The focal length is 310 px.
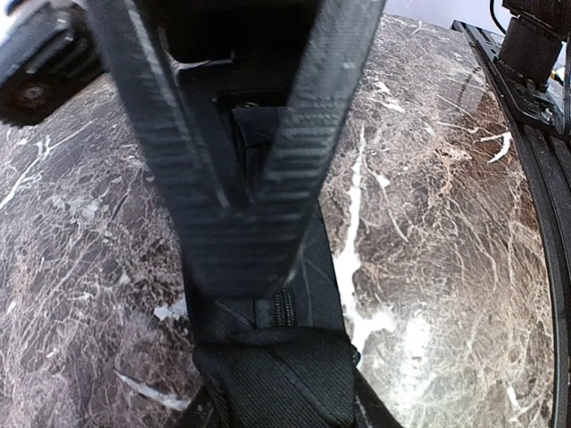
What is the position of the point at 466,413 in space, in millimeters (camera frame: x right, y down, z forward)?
(71, 75, 83)

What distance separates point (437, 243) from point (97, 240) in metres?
0.164

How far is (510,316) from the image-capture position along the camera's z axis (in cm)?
10.5

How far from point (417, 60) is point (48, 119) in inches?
13.68

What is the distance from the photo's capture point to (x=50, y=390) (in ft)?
0.289

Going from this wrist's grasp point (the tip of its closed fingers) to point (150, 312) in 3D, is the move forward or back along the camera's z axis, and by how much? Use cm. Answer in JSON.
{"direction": "forward", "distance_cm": 2.0}

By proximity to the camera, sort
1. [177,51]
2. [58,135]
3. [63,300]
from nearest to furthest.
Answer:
[177,51], [63,300], [58,135]

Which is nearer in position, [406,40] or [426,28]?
[406,40]

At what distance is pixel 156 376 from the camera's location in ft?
0.318

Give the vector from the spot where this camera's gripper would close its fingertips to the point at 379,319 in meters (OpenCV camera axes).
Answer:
(0.037, -0.014, 0.017)

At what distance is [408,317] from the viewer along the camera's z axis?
109 millimetres

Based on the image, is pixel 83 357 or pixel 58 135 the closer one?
pixel 83 357

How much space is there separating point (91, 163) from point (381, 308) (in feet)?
0.600

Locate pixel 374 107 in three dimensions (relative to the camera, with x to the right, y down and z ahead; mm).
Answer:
(67, -75, 196)

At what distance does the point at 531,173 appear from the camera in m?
0.159

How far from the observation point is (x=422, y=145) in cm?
17.1

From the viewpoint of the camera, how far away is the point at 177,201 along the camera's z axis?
50 millimetres

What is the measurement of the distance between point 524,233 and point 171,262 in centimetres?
18.2

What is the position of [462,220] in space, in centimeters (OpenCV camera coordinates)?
(9.4, 0.3, 13.7)

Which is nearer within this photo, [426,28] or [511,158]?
[511,158]

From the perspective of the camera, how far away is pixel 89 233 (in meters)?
0.136

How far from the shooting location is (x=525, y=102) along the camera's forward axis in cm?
20.0

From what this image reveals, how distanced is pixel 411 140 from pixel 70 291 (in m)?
0.206

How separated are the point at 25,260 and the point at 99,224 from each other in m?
0.051

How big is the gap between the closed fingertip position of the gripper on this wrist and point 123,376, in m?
0.062

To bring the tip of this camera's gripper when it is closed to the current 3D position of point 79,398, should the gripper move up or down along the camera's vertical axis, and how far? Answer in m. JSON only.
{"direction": "down", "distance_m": 0.018}

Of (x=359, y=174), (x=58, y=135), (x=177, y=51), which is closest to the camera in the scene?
(x=177, y=51)
